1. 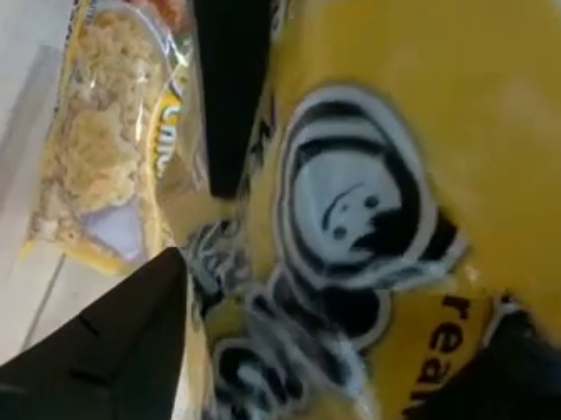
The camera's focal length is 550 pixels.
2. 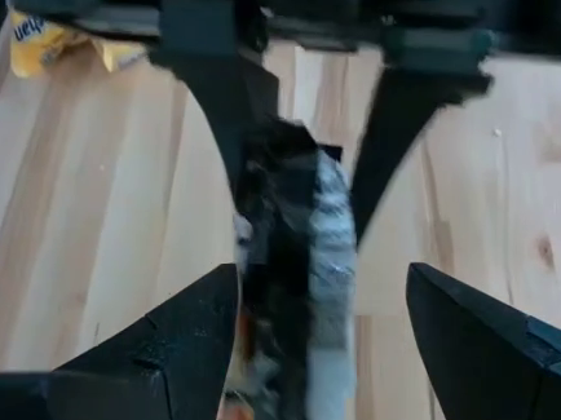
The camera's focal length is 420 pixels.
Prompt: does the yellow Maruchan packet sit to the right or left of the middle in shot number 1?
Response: Right

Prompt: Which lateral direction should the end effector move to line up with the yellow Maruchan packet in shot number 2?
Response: Left

